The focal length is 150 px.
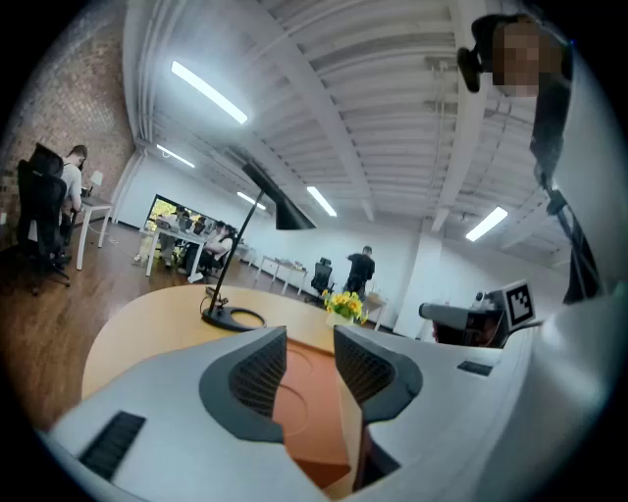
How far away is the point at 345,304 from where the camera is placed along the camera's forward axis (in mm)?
632

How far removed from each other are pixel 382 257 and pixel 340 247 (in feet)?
3.780

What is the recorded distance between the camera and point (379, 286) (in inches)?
130.89

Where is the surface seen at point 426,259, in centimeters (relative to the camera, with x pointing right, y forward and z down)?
(248.0, 284.7, 24.7)

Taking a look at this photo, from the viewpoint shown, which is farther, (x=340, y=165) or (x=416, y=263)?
(x=416, y=263)

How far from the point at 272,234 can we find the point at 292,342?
5.331m

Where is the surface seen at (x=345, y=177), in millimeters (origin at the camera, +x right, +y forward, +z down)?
(627, 2811, -1434)

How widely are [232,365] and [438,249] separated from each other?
12.782 feet

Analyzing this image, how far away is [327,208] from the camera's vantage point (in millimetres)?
3318

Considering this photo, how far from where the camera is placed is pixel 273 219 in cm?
552.3

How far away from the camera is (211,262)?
7.757 feet

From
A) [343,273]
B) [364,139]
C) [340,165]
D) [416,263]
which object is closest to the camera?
[364,139]

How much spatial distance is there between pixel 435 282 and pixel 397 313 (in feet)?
3.524

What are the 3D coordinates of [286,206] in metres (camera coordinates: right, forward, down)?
(-0.091, 0.451, -0.132)

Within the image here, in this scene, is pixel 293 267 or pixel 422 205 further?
pixel 293 267

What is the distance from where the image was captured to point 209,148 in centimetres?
263.3

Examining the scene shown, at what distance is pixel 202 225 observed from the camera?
3.620m

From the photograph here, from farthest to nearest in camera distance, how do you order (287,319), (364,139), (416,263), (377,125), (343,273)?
(343,273), (416,263), (364,139), (377,125), (287,319)

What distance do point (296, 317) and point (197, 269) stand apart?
8.412 feet

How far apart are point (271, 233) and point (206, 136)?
3.667 meters

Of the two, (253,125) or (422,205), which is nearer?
(253,125)

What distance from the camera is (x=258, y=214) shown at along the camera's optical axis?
5903mm

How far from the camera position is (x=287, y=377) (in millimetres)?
196
